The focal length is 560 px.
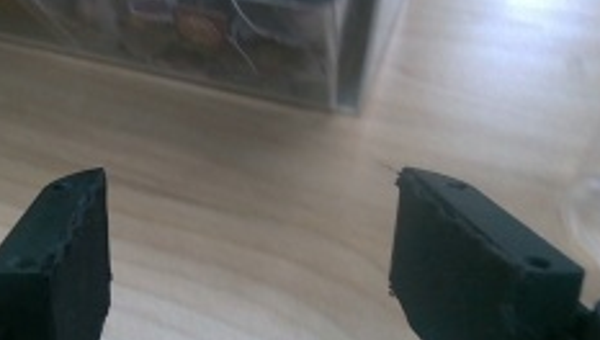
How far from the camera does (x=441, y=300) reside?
93 millimetres

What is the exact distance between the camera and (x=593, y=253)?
19.7 cm

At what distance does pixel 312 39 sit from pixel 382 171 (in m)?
0.06

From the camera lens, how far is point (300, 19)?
0.18 m

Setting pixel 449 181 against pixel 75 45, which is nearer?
pixel 449 181

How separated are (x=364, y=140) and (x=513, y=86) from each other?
73mm

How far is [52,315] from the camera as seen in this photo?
65mm

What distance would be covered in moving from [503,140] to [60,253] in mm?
196

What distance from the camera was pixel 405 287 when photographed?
11.0cm

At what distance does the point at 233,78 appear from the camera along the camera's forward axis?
9.03 inches

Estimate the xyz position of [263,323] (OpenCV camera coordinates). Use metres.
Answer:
(-0.011, 0.047, 0.172)

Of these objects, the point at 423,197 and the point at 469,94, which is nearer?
the point at 423,197

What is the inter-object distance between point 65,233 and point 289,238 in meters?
0.12

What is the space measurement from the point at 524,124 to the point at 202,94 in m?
0.13

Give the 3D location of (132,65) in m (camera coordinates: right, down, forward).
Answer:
(-0.076, -0.048, 0.247)

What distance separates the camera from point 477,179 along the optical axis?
0.22 meters

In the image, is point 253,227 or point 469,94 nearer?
point 253,227

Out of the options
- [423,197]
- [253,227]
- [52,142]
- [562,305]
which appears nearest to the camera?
[562,305]

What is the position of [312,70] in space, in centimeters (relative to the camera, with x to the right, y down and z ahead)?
(0.4, -3.6, 20.8)

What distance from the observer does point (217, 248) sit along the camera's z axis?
0.621ft

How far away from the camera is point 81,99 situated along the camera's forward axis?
9.36 inches

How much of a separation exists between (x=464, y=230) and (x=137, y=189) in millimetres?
145

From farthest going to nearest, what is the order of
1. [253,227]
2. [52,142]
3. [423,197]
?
[52,142]
[253,227]
[423,197]
